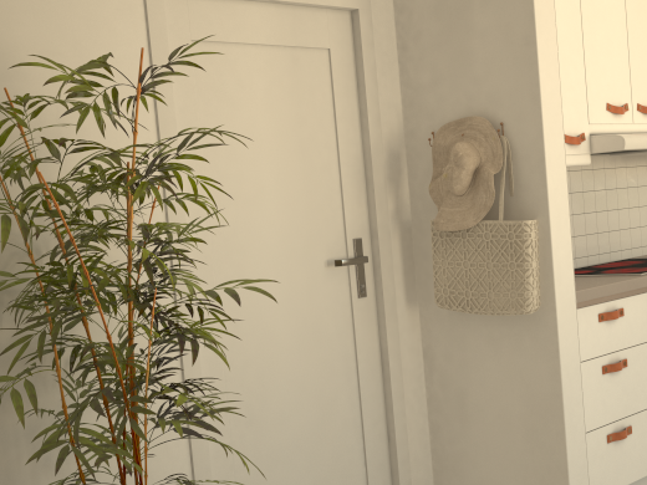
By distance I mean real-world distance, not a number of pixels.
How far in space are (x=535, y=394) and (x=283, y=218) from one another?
3.43 feet

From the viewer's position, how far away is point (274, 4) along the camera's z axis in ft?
12.0

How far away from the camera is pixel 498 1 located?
3689 mm

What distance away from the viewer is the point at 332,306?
3.81m

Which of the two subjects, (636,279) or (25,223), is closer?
(25,223)

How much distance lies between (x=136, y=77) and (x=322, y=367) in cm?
117

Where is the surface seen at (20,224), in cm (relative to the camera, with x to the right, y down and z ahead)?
(-66, -4, 247)

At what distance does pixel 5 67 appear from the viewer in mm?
2967

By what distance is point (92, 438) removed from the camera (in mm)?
2731

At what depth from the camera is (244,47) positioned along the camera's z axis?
3.58 metres

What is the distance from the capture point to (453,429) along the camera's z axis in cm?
399

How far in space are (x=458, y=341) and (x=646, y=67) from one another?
1.57 metres

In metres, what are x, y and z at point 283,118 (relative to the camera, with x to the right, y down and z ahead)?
(-0.13, -0.41, 3.68)

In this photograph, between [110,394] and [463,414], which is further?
[463,414]

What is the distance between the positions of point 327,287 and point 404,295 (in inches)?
14.1

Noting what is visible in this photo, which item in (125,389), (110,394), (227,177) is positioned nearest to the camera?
(110,394)

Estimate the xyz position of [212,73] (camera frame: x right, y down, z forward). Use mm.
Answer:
(-342, -521, 3484)

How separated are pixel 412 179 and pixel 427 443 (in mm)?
980

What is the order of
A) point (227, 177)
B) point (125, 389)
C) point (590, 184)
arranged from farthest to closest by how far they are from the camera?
point (590, 184), point (227, 177), point (125, 389)

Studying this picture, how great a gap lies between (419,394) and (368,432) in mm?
272

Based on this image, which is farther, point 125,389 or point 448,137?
point 448,137

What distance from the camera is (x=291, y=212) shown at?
3.69 metres

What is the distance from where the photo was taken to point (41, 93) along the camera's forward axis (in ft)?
9.96
